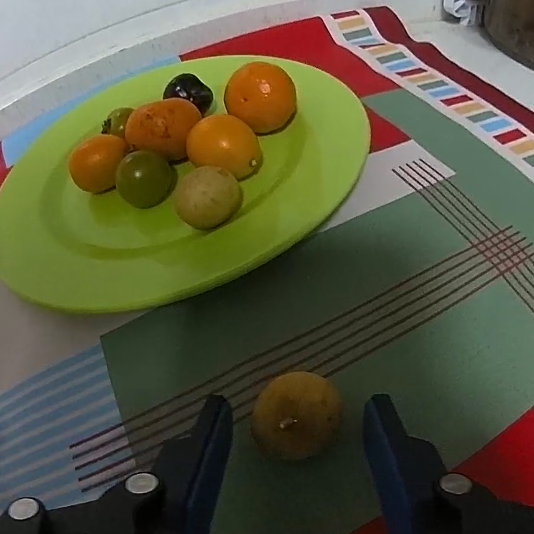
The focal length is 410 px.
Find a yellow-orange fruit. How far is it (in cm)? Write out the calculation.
Position in the image: (297, 415)
Edge pixels: (283, 461), (310, 371)
Size in the image = √((310 - 283)² + (461 - 371)²) = 94 px
Real size ≈ 2.7 cm
Depth = focal length × real size / size in the image = 410 × 2.7 / 94 = 11.8 cm
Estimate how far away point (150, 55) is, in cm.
26.7
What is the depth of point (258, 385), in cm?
14.0
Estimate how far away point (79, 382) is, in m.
0.14
